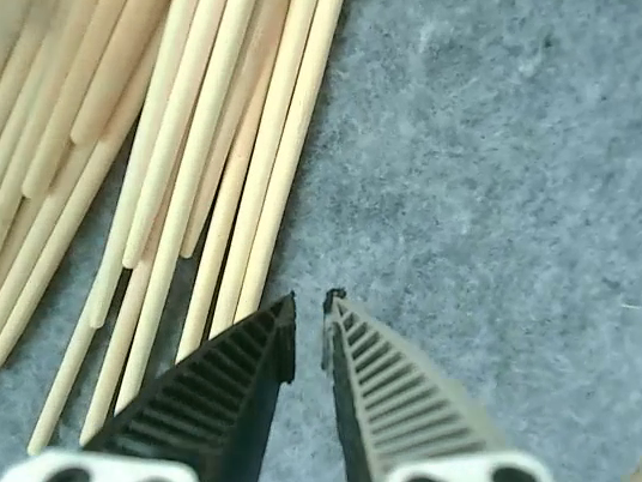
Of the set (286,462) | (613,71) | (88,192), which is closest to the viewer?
(613,71)

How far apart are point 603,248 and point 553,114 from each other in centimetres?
3.7

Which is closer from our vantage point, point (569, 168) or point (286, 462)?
point (569, 168)

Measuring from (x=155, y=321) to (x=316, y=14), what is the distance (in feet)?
0.305

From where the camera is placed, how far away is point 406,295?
15.0cm

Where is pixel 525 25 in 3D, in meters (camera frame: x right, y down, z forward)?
(0.046, -0.048, 0.121)

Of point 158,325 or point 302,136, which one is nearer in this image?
point 302,136

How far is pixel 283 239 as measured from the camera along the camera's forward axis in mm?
148

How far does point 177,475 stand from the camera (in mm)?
75

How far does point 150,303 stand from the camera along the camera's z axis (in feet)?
0.491

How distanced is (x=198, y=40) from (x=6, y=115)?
58 mm

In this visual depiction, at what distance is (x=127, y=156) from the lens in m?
0.145

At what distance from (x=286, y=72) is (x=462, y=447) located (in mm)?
87

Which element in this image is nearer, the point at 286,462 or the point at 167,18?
the point at 167,18

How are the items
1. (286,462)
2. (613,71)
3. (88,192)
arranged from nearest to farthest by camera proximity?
(613,71), (88,192), (286,462)

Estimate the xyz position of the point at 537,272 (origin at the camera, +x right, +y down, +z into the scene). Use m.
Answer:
(0.056, 0.008, 0.143)

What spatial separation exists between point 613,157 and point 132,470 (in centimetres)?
12.1

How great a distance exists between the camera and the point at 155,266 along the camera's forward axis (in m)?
0.145

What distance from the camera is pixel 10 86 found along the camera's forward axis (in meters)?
0.136

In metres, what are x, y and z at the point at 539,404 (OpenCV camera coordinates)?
(0.062, 0.047, 0.158)

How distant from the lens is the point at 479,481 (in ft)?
0.245

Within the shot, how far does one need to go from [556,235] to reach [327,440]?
0.303ft

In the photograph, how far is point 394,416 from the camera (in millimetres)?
90
